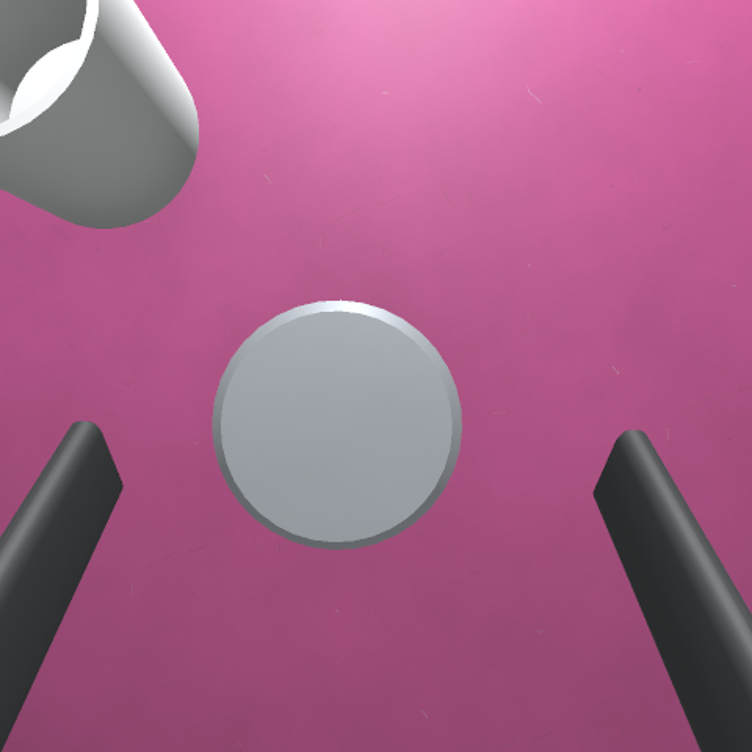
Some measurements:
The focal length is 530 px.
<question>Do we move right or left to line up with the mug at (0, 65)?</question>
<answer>Left, I think.</answer>
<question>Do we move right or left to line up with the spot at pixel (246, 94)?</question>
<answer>Left, I think.</answer>
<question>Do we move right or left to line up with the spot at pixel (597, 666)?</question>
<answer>Right, I think.</answer>
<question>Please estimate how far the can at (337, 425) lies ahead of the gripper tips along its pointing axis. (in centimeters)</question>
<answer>About 6.4 cm along the axis.</answer>
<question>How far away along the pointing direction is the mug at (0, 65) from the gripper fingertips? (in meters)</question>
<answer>That'd be 0.157 m.</answer>
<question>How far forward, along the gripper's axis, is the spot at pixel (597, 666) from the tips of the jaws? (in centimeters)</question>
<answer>Estimated 3.1 cm.</answer>
